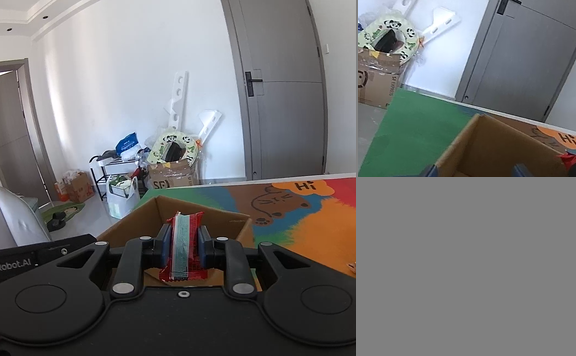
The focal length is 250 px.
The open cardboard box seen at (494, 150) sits 32 cm from the camera.
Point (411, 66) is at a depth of 196 cm.
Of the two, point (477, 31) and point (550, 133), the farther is point (477, 31).
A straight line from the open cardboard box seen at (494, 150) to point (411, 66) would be 174 cm long.
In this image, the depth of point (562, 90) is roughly 208 cm.
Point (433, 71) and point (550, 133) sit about 151 cm from each other.
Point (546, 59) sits 203 cm from the camera.
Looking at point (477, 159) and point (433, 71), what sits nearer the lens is point (477, 159).
